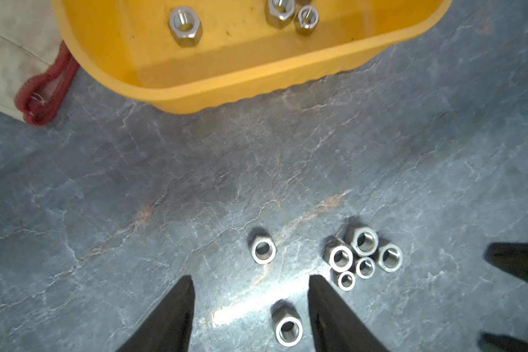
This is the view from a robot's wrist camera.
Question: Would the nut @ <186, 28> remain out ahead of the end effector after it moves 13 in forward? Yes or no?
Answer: No.

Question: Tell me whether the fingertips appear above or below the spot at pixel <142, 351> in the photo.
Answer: The fingertips appear above the spot at pixel <142, 351> in the photo.

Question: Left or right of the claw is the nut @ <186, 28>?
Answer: To grasp the nut @ <186, 28>, the jaws have to slide left.

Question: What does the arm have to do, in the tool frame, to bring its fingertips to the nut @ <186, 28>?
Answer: The TCP reaches the nut @ <186, 28> after a tool-frame translation of 2.1 in left, 4.5 in up and 5.5 in forward.

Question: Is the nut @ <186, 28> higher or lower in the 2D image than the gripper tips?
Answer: In the 2D image, the nut @ <186, 28> appears higher than the gripper tips.

